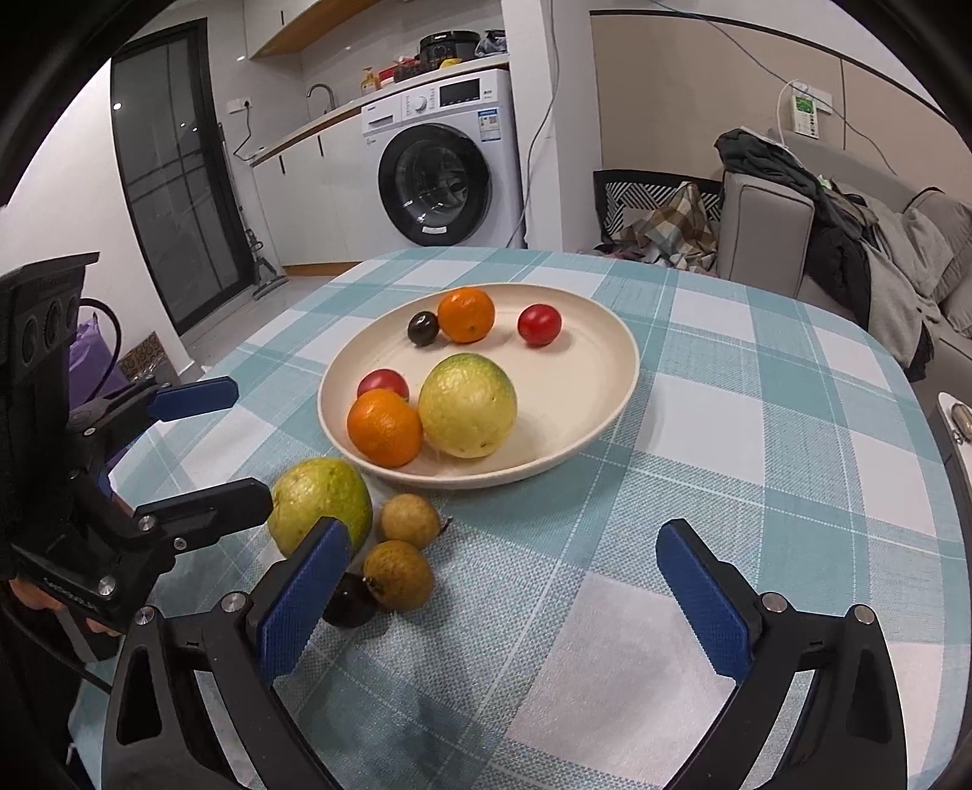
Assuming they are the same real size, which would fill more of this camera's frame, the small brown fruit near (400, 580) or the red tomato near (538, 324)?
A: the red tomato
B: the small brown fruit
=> B
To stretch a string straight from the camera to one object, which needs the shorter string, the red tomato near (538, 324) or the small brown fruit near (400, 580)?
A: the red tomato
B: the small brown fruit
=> B
